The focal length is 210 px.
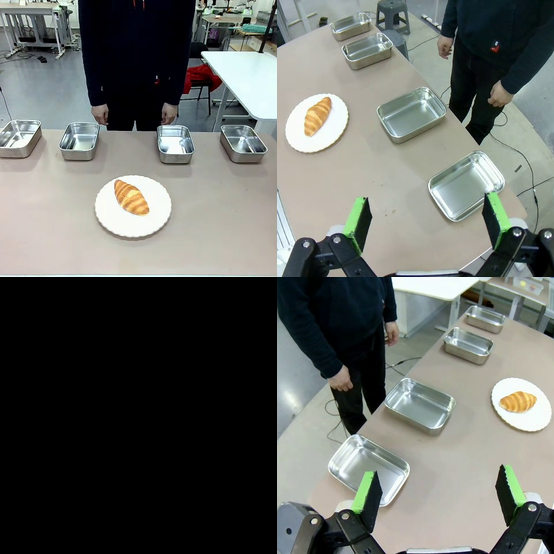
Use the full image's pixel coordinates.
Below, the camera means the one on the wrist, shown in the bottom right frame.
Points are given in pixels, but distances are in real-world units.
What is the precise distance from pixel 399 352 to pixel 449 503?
1.91m

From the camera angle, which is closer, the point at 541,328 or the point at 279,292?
the point at 279,292

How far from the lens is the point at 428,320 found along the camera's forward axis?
2493 millimetres

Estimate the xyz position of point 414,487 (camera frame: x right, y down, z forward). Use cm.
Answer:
(-0.4, 18.2, 50.5)

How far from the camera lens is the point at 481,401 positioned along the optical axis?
65.9 cm

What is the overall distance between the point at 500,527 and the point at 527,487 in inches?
5.36

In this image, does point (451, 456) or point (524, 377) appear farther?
point (524, 377)

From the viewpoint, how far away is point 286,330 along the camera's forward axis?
8.441 ft

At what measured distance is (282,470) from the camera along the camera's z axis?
1432 mm

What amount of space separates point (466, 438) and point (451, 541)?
28.6 cm

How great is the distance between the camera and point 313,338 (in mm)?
584

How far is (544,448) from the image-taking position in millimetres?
559

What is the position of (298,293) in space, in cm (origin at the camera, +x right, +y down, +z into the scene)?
(-33.4, -34.5, 45.6)

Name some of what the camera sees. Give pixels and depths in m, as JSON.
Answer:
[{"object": "table", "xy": [469, 468], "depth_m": 0.533}]

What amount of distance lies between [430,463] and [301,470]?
1326mm

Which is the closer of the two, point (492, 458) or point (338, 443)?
point (492, 458)

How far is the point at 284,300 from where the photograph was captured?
44.8 centimetres

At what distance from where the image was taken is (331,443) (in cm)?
157.3
